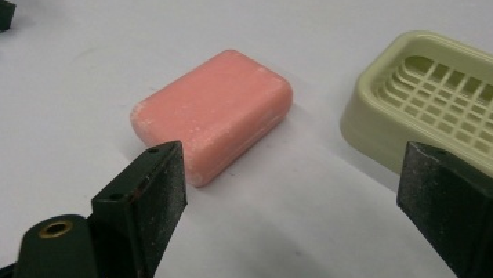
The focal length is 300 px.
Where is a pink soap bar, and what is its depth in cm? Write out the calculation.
Location: (216, 111)
Edge pixels: (184, 75), (247, 149)
Size in pixels = sqrt((247 - 184)^2 + (149 - 75)^2) = 97 px
Real size: about 5.4 cm
Distance = focal length * real size / size in pixels = 300 * 5.4 / 97 = 16.7 cm
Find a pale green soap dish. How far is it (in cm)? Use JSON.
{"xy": [443, 97], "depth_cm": 18.2}
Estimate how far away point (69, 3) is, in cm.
26.5
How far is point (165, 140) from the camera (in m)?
0.14
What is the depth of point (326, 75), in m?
0.21
